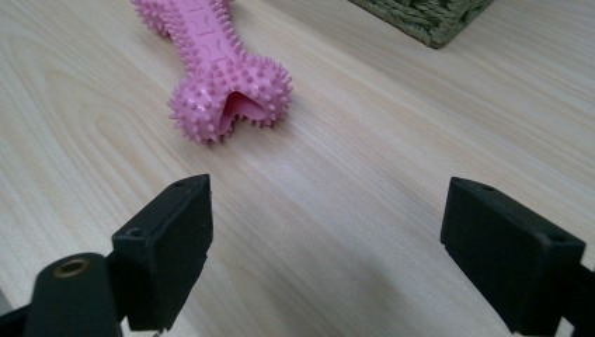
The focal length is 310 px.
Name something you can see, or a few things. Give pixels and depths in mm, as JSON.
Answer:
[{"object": "bone", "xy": [214, 66], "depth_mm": 141}]

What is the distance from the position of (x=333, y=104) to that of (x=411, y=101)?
0.144 feet

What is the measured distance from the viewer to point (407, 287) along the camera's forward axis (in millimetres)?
125

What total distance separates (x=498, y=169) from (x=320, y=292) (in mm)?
107

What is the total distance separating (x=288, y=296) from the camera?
0.401 ft

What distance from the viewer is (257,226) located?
0.445 ft

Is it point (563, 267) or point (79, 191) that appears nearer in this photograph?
point (563, 267)

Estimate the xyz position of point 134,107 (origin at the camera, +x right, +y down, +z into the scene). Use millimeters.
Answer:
(-89, -33, 165)

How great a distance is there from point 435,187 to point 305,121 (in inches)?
2.86

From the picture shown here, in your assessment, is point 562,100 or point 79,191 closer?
point 79,191

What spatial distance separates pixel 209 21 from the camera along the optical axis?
0.157m

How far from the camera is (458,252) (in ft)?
0.285

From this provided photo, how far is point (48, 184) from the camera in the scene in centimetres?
14.3

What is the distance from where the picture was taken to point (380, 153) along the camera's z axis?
0.504ft

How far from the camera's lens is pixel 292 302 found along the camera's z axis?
0.121 meters

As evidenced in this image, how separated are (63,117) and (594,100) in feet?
0.953

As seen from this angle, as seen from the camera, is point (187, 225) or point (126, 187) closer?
point (187, 225)

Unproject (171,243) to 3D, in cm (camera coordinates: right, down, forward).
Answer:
(-2.8, 1.7, 6.8)
